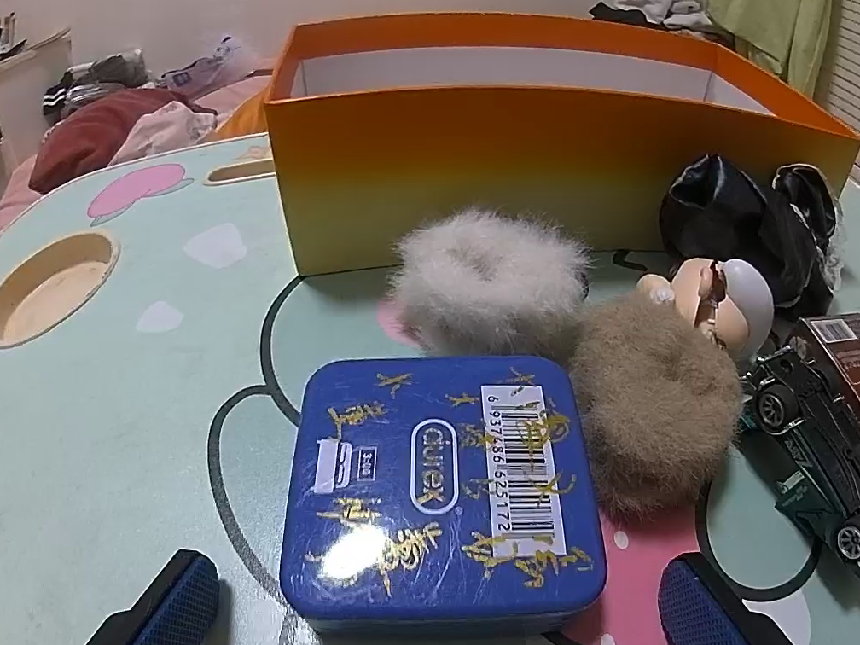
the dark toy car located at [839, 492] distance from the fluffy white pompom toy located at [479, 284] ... 0.124 m
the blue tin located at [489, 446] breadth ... 0.071 m
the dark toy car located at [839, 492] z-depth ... 0.113 m
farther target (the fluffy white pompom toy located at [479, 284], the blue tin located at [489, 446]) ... the fluffy white pompom toy
